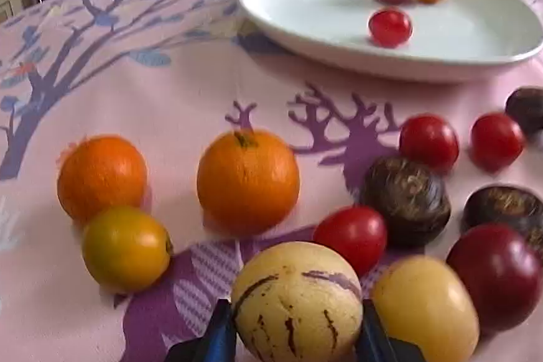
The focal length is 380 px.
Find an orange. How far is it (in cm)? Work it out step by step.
Pixel: (249, 170)
Endpoints: (248, 130), (248, 235)
Size in the image = 235 - 130 = 105 px
True size ~ 4.3 cm
Depth = focal length * true size / size in the image = 380 * 4.3 / 105 = 15.6 cm
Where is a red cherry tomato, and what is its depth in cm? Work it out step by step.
Pixel: (356, 229)
Endpoints: (329, 214), (382, 253)
Size in the image = sqrt((382 - 329)**2 + (253 - 214)**2) = 66 px
True size ~ 2.5 cm
Depth = focal length * true size / size in the image = 380 * 2.5 / 66 = 14.4 cm
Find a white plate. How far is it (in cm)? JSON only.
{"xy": [315, 5], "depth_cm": 30.1}
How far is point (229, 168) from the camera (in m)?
0.15
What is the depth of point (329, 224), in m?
0.14
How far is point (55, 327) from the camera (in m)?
0.14
